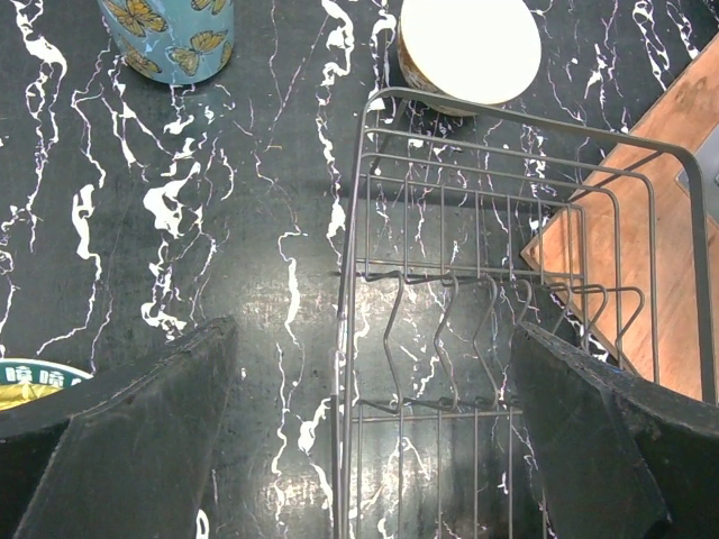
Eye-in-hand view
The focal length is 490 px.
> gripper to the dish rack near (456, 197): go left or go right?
Right
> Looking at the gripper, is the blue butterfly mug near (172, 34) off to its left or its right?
Left
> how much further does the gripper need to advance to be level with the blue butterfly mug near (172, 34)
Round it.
9 inches
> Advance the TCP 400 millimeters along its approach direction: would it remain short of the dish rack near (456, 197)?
Nope
